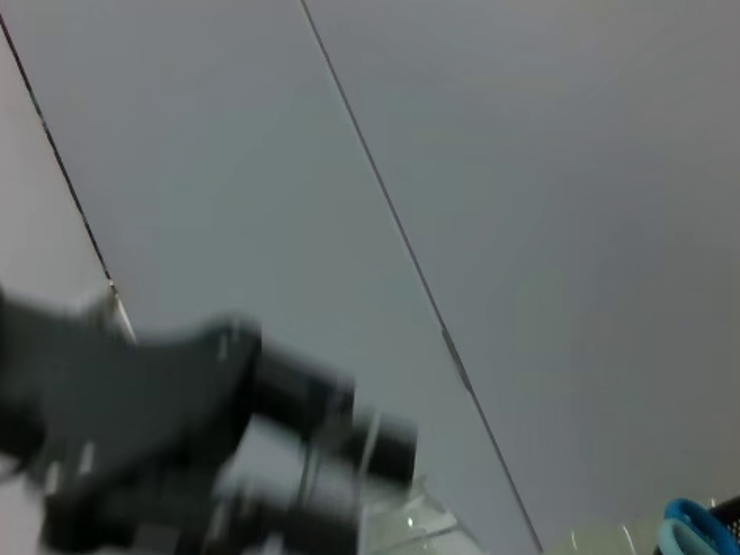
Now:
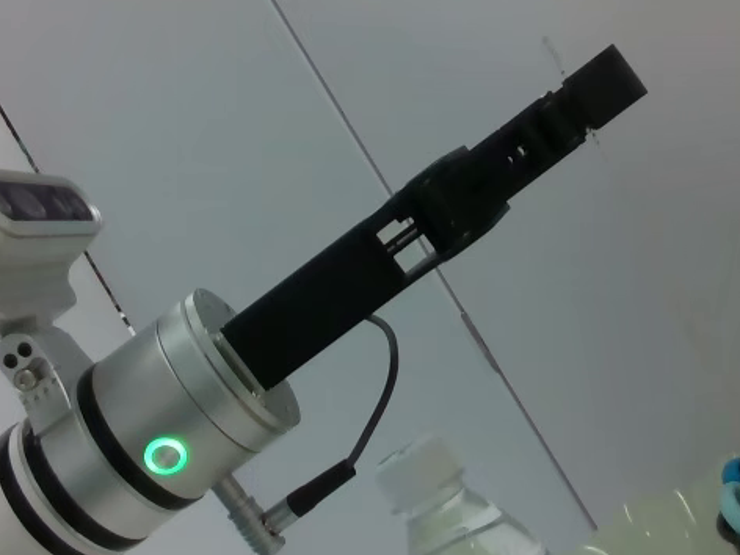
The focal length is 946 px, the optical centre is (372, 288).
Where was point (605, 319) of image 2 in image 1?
[578, 352]
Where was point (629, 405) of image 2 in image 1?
[589, 437]
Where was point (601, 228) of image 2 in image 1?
[585, 266]
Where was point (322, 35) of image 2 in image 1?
[345, 44]
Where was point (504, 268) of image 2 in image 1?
[488, 292]
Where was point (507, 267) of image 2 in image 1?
[491, 290]
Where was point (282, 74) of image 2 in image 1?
[302, 76]
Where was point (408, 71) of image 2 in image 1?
[423, 91]
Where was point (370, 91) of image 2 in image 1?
[384, 105]
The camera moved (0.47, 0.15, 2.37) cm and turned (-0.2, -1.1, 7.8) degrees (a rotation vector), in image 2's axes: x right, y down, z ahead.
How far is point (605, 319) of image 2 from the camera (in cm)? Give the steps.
Match in image 1: (578, 352)
Lens distortion: small
Without the rotation = (578, 352) rotated by (0.2, 1.1, -7.8) degrees = (604, 319)
Shift in x = 604 - 605 = -1 px, too small to triangulate
Estimated depth: about 59.0 cm
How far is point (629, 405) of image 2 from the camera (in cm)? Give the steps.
Match in image 1: (589, 437)
Lens distortion: small
Without the rotation = (589, 437) rotated by (0.2, 1.1, -7.8) degrees = (626, 402)
Shift in x = 626 - 629 = -3 px, too small to triangulate
Estimated depth: about 60.1 cm
